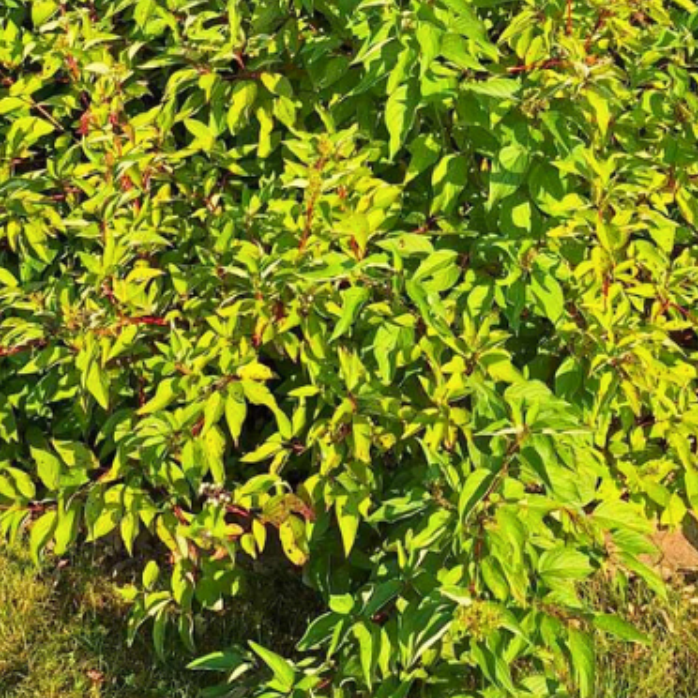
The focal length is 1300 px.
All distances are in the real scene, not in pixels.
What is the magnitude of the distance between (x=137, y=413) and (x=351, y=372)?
1.42 ft

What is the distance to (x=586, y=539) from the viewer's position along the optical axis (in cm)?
216

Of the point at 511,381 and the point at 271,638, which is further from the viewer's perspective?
the point at 271,638

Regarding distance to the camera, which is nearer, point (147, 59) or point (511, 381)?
point (511, 381)

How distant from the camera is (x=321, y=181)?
2.09 m

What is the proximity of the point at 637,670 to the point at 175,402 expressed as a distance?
0.99m

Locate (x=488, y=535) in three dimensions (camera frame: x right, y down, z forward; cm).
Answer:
(21, 28, 197)

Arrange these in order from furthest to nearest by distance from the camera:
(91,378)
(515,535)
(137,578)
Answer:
(137,578)
(91,378)
(515,535)

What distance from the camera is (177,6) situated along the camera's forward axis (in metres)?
2.32

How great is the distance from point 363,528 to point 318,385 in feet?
1.43

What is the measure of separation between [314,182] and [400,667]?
0.79m

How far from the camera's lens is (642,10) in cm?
225

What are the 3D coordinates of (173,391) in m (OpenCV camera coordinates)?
(-0.31, 0.07, 2.34)

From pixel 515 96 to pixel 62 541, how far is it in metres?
1.25

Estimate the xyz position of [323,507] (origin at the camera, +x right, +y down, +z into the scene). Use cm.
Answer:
(-4, 28, 242)

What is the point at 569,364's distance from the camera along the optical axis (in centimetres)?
232

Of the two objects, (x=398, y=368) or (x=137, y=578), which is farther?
(x=137, y=578)

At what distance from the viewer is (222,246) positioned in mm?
2242

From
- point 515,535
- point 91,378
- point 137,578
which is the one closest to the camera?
point 515,535

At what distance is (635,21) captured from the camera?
232cm

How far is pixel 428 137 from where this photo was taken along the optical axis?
2202mm

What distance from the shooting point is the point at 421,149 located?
86.8 inches

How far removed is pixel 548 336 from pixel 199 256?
0.66 m
